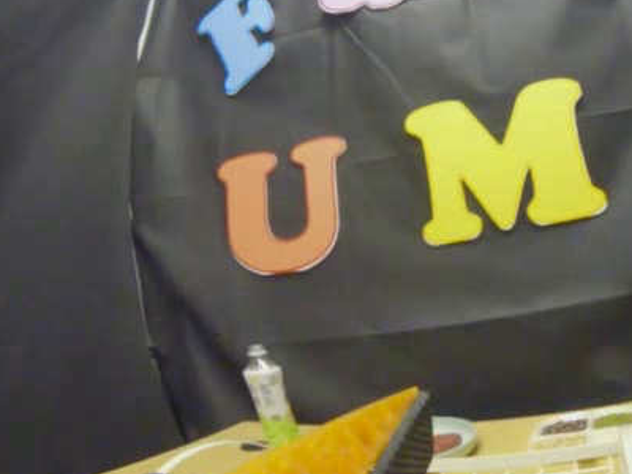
**Range to the spot at column 560, row 331, in cm? Number only.**
79.2

**Range to the spot at column 225, row 397, in cm? Number only.**
112.1

**Range to the spot at column 509, row 226, in cm? Number only.**
84.9

**Range to the spot at column 220, row 56, in cm? Number only.**
119.9

**Range to the spot at column 477, row 250, in cm? Number only.**
87.4

**Range to the spot at column 607, row 223, in cm? Number only.**
76.5

